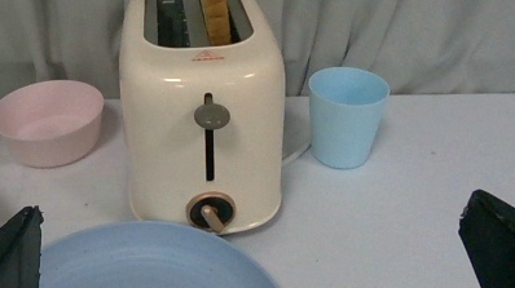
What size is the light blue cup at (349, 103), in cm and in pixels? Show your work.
Actual span ≈ 10.2 cm
Opposite edges: (349, 67), (349, 168)
Span in pixels = 168 − 67 = 101 px
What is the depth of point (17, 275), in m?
0.09
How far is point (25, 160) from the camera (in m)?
0.52
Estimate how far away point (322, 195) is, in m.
0.48
